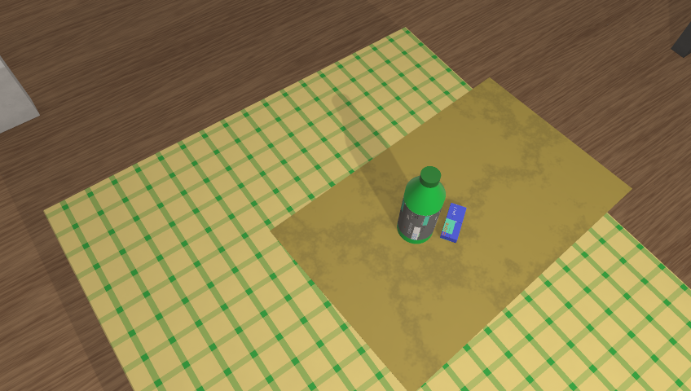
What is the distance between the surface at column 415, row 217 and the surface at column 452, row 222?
~11 cm
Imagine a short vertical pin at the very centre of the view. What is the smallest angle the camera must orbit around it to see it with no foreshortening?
~59°
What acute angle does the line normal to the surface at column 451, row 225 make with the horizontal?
~90°
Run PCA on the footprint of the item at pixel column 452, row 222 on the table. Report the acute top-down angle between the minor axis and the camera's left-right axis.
~18°
